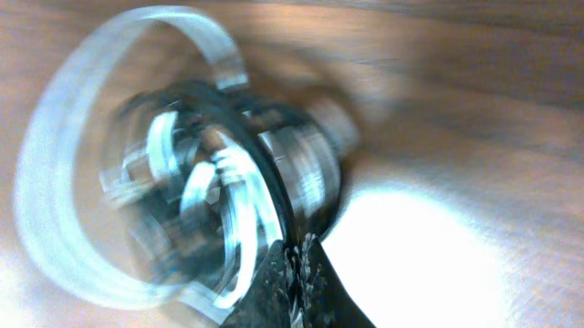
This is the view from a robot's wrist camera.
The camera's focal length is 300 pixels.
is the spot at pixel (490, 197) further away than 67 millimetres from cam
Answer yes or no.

yes

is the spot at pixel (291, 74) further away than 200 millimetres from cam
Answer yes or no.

no

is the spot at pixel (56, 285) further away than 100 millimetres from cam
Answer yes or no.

yes

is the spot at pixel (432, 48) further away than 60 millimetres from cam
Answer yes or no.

yes

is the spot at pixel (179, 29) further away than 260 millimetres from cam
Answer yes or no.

no

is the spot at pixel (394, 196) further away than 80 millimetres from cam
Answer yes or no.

yes

